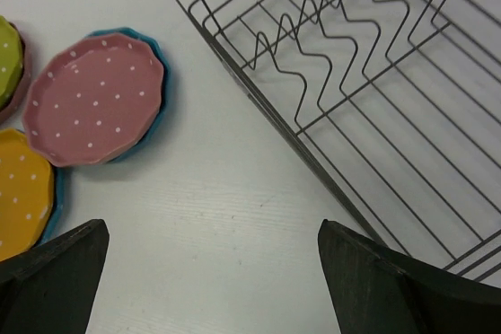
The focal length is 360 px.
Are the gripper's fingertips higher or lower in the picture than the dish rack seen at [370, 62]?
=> The gripper's fingertips are lower in the picture.
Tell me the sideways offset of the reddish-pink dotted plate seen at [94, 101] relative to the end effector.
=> Roughly 15.2 cm left for the reddish-pink dotted plate seen at [94, 101].
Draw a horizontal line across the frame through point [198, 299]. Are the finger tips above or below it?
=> In the frame, the finger tips are above point [198, 299].
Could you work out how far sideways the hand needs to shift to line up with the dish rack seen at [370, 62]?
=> Estimate: 18.3 cm right.
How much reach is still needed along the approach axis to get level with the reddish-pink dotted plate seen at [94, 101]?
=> Close to 29.2 cm.
